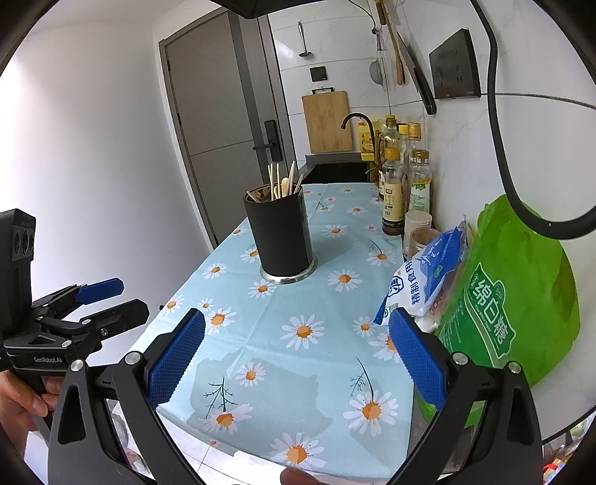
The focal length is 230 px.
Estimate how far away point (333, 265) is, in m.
0.453
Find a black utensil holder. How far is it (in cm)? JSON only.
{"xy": [278, 223], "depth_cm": 37.4}
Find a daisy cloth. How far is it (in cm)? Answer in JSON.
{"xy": [292, 376], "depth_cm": 26.6}
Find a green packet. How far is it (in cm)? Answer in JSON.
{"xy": [483, 317], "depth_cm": 13.3}
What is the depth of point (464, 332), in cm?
15.3
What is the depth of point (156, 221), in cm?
145.7
